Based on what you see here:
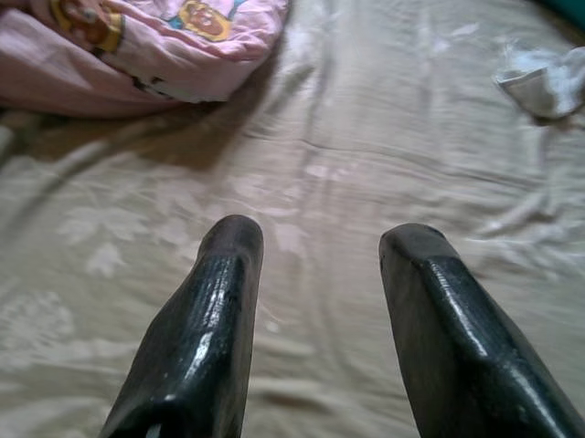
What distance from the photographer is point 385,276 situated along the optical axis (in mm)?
103

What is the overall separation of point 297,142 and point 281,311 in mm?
202

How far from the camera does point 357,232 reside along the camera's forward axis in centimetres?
38.4

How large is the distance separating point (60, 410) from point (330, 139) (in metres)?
0.364

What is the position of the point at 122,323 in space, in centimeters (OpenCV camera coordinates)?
(-13.8, 8.5, 29.7)

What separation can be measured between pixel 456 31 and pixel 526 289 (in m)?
0.459

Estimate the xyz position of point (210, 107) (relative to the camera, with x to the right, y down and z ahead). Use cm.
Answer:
(-9.4, -12.7, 41.9)

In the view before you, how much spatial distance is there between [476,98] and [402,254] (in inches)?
21.86

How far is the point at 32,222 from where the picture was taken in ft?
1.064

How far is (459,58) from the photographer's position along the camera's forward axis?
0.584 metres

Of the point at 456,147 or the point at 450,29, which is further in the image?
the point at 450,29

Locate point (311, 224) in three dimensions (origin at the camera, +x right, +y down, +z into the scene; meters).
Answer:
(0.018, 0.006, 0.378)

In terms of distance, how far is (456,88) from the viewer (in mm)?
547

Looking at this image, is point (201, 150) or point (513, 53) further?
point (513, 53)

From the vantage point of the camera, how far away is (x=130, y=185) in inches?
14.22

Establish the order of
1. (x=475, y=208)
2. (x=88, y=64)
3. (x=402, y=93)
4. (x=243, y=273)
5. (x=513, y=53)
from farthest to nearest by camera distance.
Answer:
1. (x=513, y=53)
2. (x=402, y=93)
3. (x=475, y=208)
4. (x=88, y=64)
5. (x=243, y=273)

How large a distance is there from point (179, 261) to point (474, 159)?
1.273ft

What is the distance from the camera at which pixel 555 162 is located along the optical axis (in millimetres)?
507

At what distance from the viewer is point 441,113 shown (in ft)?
1.680

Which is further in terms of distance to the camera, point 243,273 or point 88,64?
point 88,64

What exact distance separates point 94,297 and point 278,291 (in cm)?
15.3

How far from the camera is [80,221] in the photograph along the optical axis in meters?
0.334

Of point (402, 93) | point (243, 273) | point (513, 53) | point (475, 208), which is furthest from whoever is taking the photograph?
point (513, 53)
